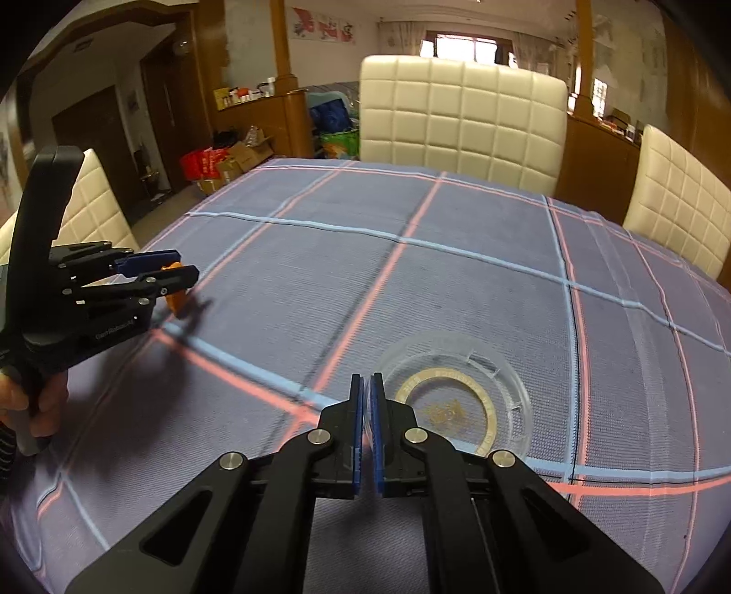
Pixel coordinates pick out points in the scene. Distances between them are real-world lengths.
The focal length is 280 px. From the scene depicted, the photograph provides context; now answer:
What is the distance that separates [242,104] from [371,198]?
7.739 ft

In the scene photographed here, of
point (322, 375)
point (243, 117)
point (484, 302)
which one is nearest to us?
point (322, 375)

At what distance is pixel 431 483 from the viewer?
5.9 centimetres

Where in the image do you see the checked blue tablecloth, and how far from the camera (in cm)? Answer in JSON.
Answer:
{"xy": [411, 283], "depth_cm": 20.6}

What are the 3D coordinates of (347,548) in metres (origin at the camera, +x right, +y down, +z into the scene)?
(-0.008, 0.107, 0.093)

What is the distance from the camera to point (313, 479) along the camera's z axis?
0.066 m

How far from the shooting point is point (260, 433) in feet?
0.438

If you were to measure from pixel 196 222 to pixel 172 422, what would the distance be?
279 millimetres

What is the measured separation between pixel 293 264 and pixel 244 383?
0.367 feet

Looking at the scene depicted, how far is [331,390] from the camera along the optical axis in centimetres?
15.1

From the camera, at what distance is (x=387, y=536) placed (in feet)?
0.316

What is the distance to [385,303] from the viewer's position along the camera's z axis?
193mm

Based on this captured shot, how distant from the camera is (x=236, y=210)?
320 millimetres

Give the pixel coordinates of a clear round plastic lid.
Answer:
[457,402]

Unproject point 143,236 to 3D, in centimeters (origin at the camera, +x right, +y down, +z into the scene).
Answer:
(-221.0, -74.5, 208.4)

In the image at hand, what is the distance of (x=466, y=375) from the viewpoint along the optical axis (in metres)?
0.152

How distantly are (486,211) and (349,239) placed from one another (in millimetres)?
161

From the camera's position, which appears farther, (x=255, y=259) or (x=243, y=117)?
(x=243, y=117)

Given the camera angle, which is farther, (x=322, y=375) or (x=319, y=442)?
(x=322, y=375)

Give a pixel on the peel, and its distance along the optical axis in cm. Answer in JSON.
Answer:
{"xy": [177, 299], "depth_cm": 19.2}
